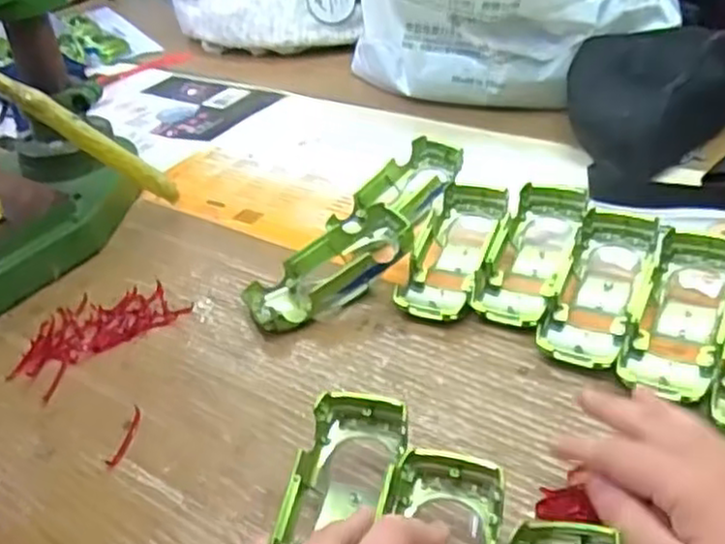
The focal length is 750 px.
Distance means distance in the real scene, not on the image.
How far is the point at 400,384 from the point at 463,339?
0.06 meters

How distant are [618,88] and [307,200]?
0.29 meters

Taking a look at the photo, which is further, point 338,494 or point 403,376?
point 403,376

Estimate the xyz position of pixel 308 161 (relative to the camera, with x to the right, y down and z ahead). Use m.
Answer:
(-0.055, -0.111, 0.749)

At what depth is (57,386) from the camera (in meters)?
0.50

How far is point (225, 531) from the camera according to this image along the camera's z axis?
0.40 meters

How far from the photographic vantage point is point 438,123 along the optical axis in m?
0.81

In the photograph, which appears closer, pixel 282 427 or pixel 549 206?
pixel 282 427

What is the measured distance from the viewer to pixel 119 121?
34.32 inches

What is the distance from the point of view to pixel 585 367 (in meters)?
0.47

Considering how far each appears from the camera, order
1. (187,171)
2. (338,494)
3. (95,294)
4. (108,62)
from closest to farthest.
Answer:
(338,494) < (95,294) < (187,171) < (108,62)

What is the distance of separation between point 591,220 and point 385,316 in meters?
0.16

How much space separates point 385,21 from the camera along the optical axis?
82.1 centimetres

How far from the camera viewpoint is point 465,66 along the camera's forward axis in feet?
2.57

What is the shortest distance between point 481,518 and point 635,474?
75 mm

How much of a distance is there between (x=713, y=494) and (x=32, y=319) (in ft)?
1.55

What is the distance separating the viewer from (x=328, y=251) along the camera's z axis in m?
0.57

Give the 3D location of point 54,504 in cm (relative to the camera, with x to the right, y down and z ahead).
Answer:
(-17.5, 13.3, 41.8)

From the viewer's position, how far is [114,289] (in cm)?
58.2

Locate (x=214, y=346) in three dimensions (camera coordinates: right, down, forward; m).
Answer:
(-0.103, 0.052, 0.516)

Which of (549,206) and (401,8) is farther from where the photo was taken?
(401,8)

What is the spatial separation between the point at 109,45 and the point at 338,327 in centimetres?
74.9

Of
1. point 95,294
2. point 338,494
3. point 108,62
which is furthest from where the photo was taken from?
point 108,62
